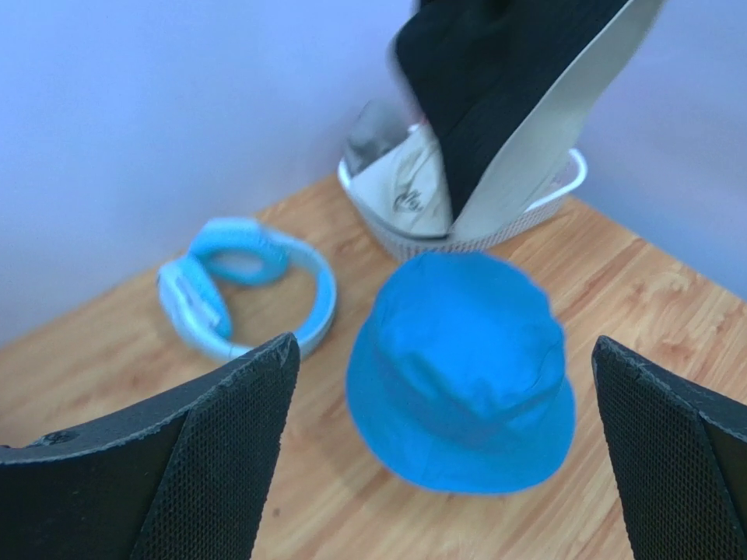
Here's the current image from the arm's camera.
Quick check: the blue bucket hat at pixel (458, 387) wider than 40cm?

no

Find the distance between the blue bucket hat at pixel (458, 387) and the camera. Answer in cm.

about 38.7cm

